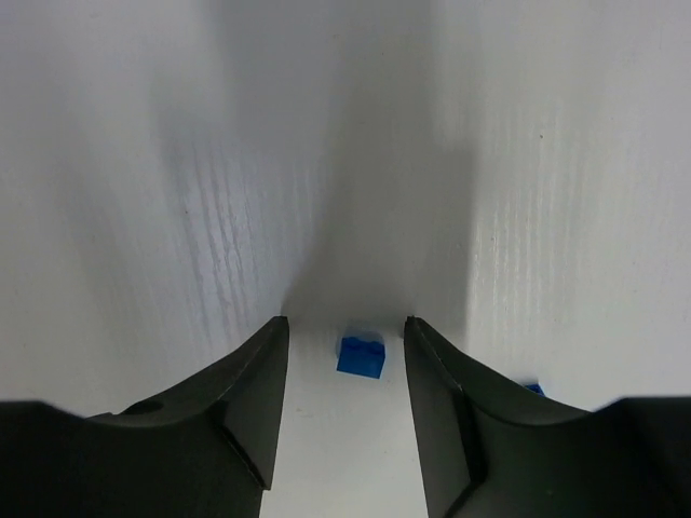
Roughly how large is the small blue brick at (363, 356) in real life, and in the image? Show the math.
Real size ≈ 1.6 cm
Opposite edges: (340, 352), (383, 361)
Size in the image = √((383 - 340)² + (361 - 352)²) = 44 px
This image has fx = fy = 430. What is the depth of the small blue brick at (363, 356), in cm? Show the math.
Distance = focal length · real size / size in the image = 430 · 1.6 / 44 = 15.6 cm
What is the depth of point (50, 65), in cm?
12.2
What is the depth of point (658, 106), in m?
0.121
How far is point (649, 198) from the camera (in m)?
0.131
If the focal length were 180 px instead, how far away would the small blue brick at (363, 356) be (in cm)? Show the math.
Distance = focal length · real size / size in the image = 180 · 1.6 / 44 = 6.5 cm
